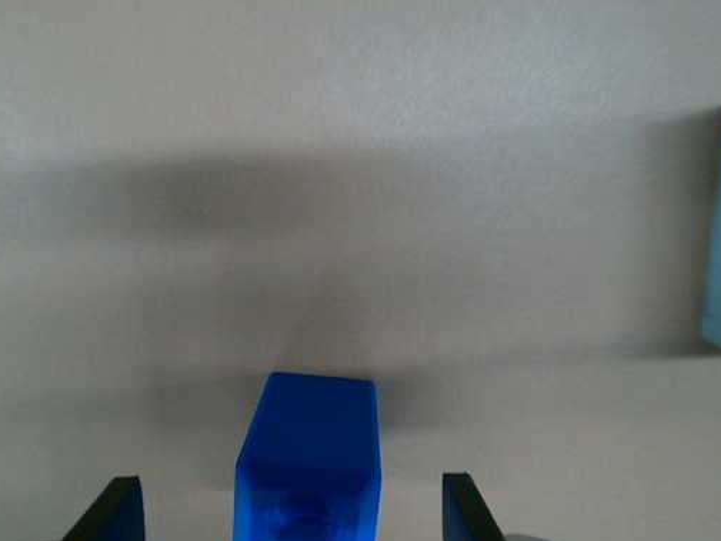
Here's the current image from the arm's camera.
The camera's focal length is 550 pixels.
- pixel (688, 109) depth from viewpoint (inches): 8
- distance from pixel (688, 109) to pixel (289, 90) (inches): 6
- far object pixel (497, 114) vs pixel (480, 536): pixel (497, 114)
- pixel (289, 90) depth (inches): 8
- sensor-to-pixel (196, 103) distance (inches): 8
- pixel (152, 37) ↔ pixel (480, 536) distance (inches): 8
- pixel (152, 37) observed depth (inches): 8
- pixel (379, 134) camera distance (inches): 8
